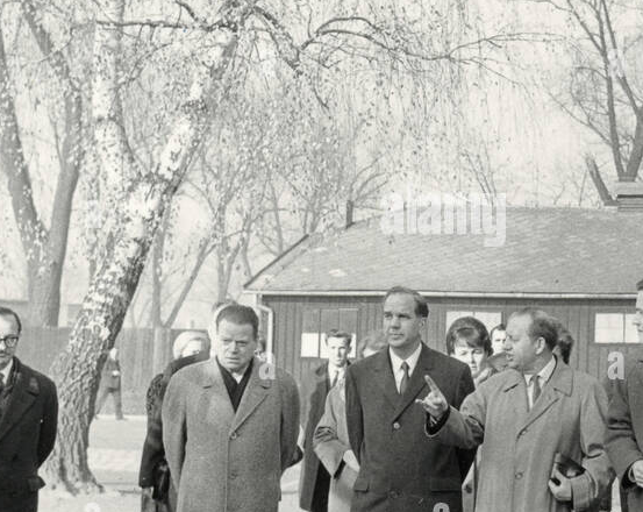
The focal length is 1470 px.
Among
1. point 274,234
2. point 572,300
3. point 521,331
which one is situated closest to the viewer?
point 521,331

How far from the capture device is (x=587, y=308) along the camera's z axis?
3523cm

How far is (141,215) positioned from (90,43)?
6.92 ft

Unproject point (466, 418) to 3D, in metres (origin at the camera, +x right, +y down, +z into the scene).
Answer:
(0.66, 0.74, 6.69)

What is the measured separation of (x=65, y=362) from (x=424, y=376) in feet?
37.3

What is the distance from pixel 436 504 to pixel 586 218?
109 feet

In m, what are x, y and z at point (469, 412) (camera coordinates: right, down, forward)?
(0.69, 0.73, 6.82)

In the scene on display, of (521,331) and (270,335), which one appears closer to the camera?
(521,331)

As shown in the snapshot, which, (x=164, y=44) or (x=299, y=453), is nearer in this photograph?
(x=299, y=453)

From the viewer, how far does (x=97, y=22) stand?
1619cm

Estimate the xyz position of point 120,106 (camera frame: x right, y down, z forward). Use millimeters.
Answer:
(-2302, -1718, 17189)

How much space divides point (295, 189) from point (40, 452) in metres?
10.3

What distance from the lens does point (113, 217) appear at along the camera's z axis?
17532mm

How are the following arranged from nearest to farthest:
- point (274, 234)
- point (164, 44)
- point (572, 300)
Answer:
point (164, 44) → point (572, 300) → point (274, 234)

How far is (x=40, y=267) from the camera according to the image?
33.2m

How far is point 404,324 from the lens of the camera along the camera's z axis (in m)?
6.81

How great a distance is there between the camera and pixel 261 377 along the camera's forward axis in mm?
7372

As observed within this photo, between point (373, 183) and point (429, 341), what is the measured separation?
14676mm

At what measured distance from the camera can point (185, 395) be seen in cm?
726

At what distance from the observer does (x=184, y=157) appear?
55.7 ft

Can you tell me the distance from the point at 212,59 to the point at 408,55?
2.33 m

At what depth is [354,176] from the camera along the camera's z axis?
73.3 feet

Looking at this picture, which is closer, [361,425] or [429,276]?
[361,425]
